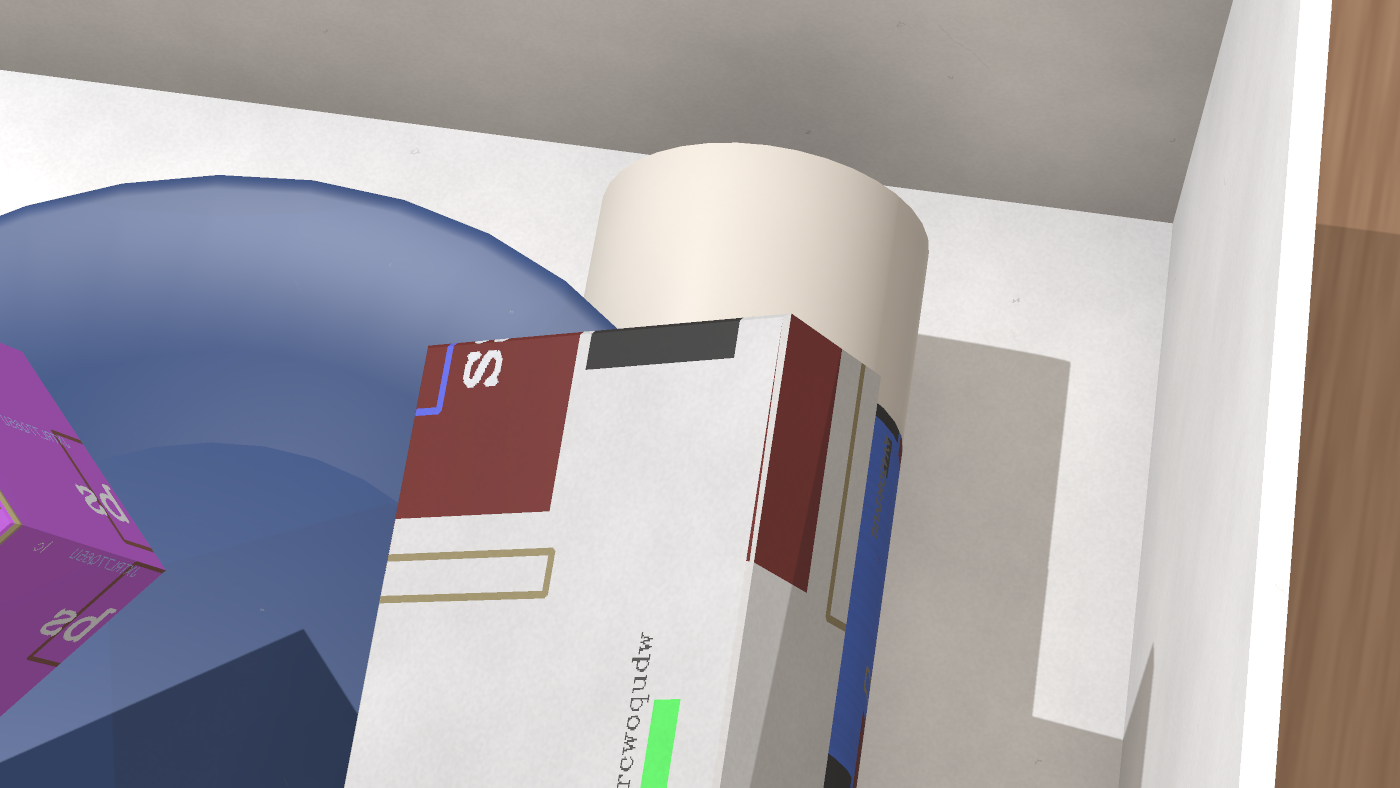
By how much does the camera's distance to pixel (366,207) exceed its distance to pixel (790,525)? Use a full sentence.
From the camera, pixel (366,207) is more distant than pixel (790,525) by 8.6 cm.
How far away does pixel (1300,415) sit from the point where this was shot? Use a full sentence.
The camera's distance to pixel (1300,415) comes out to 40.1 cm.
Could you work out the distance between pixel (790,525) and pixel (1300,415)? Use a full sentence.
A string stretched from pixel (790,525) to pixel (1300,415) would measure 8.3 cm.
Could you tell me how far apart pixel (366,207) and pixel (221,720) really are? Use a full sentence.
The estimated distance from pixel (221,720) to pixel (366,207) is 9.2 cm.
Nearer to camera: pixel (221,720), or pixel (116,55)? Use a full sentence.
Of pixel (221,720) and pixel (116,55), nearest the camera position is pixel (221,720).
What's the camera's distance to pixel (1182,156)? Use a full sentence.
In camera coordinates, pixel (1182,156) has a depth of 58.5 cm.
Pixel (1182,156) from pixel (116,55), distance? Use a full sentence.
distance from pixel (1182,156) to pixel (116,55) is roughly 20.6 cm
i need the depth for pixel (1029,492)
Use a full sentence.
Looking through the camera, pixel (1029,492) is about 58.1 cm away.
